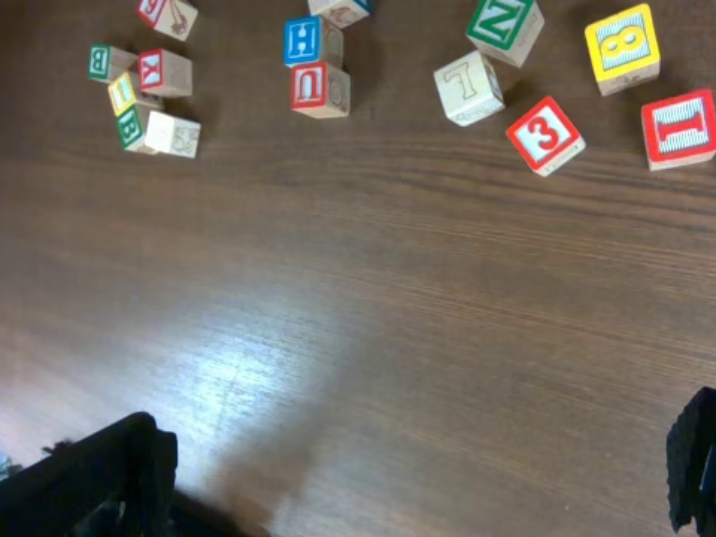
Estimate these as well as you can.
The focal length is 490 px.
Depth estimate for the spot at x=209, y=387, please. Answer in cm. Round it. 45 cm
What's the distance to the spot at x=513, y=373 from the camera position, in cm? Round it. 30 cm
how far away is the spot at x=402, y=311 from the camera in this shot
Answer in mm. 343 mm
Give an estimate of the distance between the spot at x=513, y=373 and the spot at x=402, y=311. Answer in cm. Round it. 9 cm
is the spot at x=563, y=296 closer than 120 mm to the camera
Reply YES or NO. NO
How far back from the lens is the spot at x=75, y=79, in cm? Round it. 53 cm
